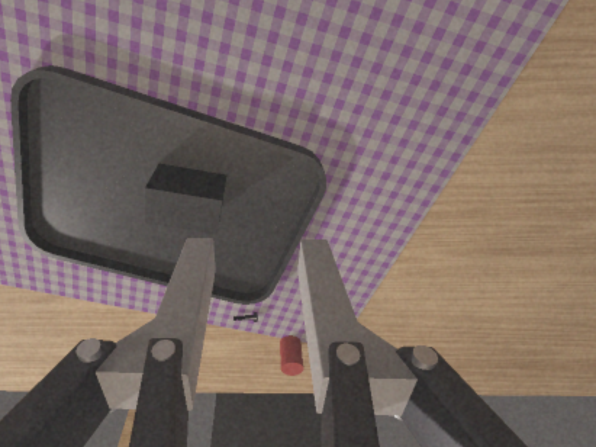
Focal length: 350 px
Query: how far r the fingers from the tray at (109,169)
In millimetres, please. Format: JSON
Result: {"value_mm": 190}
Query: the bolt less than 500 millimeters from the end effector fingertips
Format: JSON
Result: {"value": true}
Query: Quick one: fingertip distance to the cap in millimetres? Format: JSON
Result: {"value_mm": 272}
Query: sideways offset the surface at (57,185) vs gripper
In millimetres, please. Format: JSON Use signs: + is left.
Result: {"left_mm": 154}
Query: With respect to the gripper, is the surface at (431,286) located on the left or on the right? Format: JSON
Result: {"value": "right"}
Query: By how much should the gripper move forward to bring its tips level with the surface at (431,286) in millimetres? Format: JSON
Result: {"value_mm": 155}
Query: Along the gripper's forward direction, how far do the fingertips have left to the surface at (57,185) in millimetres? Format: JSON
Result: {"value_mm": 150}
